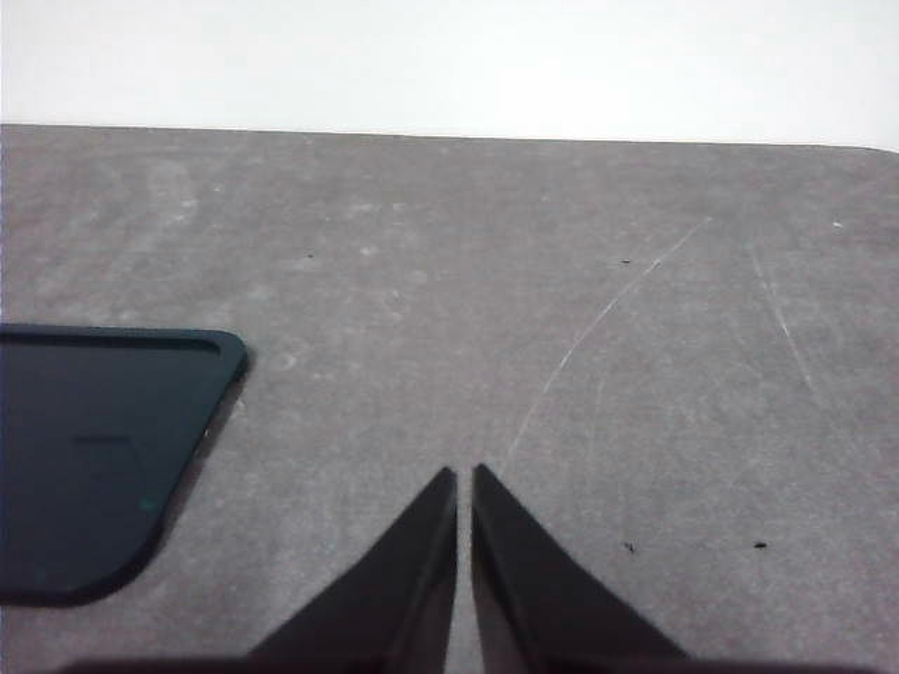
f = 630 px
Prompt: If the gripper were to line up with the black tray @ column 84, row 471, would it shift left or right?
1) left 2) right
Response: 1)

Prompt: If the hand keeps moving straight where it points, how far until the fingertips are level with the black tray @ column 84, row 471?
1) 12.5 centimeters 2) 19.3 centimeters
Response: 1)

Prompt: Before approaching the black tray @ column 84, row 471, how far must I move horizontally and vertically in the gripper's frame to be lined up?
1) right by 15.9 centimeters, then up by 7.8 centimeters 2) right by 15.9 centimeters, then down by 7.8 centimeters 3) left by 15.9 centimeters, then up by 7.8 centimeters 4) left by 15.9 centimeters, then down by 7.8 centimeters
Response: 4)

